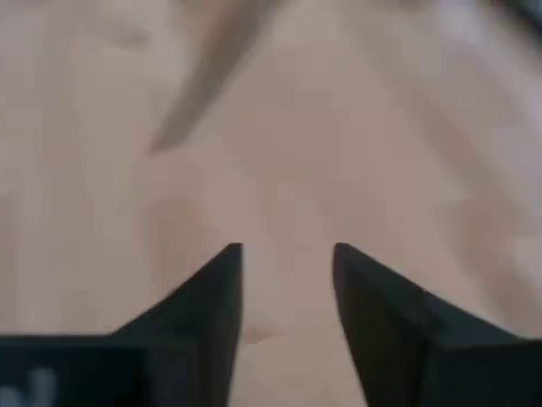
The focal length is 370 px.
(1) In three-dimensional space, how far apart are point (227, 153) and point (384, 331), in centimeters?
Solution: 28 cm
(2) Give an estimate of the distance between point (377, 97) and point (498, 53). Report lengths in centimeters.
Solution: 20 cm
(3) Point (505, 294): more than 10 cm from the lens or not?
Solution: Yes
